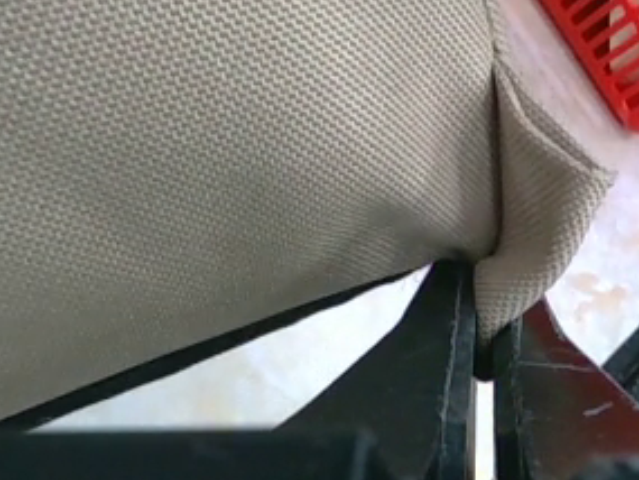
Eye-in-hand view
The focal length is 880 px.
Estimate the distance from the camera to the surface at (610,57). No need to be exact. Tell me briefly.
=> The depth is 23 inches.
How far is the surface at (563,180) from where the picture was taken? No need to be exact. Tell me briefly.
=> 5 inches or so.
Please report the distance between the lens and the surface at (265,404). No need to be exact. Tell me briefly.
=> About 15 inches.
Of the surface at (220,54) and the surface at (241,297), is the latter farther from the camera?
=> Yep
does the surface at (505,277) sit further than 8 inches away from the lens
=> Nope
